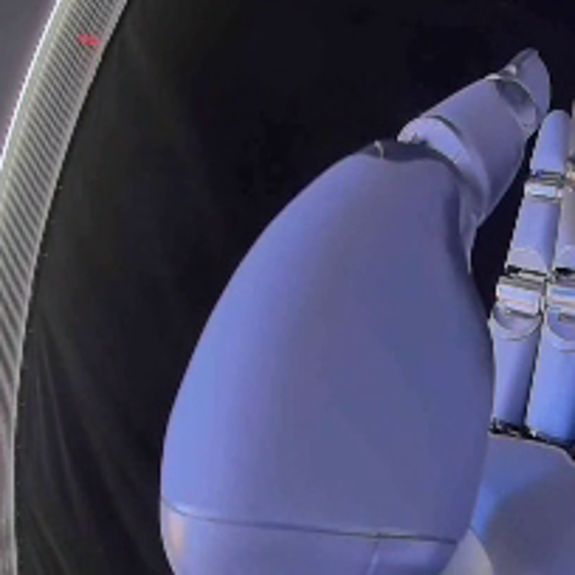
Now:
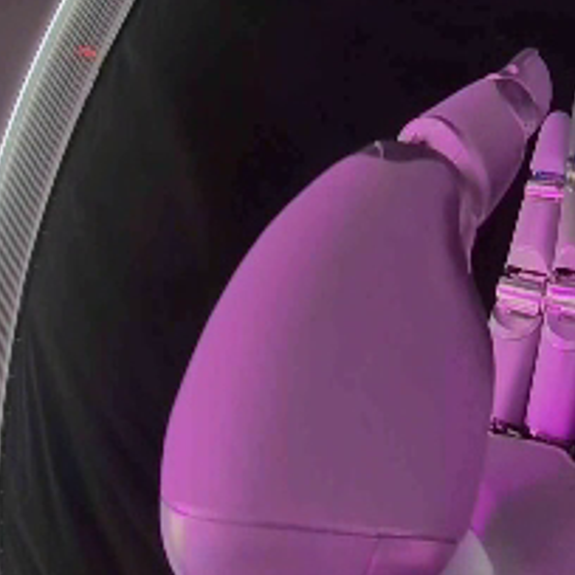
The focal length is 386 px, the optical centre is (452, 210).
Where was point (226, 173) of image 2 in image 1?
[233, 149]
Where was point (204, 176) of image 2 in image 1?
[210, 154]
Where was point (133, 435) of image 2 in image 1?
[147, 416]
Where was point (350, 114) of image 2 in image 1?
[355, 83]
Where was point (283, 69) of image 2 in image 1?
[286, 43]
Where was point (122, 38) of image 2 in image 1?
[124, 24]
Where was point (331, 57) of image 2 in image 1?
[334, 29]
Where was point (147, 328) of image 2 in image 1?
[158, 308]
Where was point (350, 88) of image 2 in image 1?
[355, 58]
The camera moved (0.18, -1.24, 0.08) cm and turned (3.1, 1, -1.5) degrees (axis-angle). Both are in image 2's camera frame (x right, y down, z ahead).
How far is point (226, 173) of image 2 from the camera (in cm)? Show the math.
In image 1: (233, 149)
Lens distortion: too large to triangulate
Depth by eye ≈ 69.5 cm
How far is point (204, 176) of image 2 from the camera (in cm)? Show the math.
In image 1: (210, 154)
Lens distortion: too large to triangulate
Depth by eye ≈ 70.8 cm
